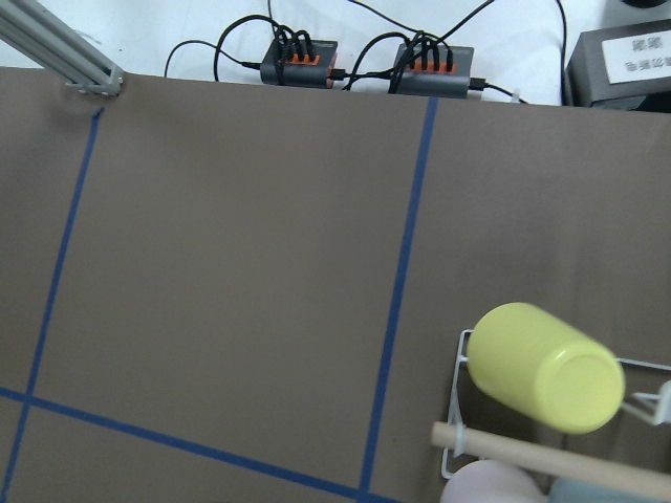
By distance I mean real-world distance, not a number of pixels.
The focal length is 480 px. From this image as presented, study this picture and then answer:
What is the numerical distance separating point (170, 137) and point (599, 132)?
1.479 feet

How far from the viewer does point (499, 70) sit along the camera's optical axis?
584mm

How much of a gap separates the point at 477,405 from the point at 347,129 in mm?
300

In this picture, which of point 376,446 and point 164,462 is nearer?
point 376,446

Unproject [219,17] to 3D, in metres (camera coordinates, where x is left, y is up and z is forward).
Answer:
(0.168, 0.334, 0.694)

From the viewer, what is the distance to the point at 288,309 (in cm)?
49.3

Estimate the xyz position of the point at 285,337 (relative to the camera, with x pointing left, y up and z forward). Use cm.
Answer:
(5.1, -8.9, 48.8)

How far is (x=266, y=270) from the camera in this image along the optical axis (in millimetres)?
506

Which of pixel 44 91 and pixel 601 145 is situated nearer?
pixel 601 145

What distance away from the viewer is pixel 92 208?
0.570m

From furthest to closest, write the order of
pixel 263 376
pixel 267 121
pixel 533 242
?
pixel 267 121 > pixel 263 376 > pixel 533 242

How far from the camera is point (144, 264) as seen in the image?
54.1cm

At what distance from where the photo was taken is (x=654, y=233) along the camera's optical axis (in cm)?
42.6

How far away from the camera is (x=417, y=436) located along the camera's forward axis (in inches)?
17.43

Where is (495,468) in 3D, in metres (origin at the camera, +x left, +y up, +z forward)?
(-0.110, -0.152, 0.335)

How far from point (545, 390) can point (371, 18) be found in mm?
530

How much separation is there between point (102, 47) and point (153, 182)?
1.079ft

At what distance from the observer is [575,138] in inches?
17.93

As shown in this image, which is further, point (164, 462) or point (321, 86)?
point (321, 86)

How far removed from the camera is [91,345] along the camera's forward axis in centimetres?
53.9

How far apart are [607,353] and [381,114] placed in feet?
1.056

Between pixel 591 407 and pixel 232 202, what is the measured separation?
38.8 centimetres

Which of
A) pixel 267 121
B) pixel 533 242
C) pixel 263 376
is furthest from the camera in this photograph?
pixel 267 121
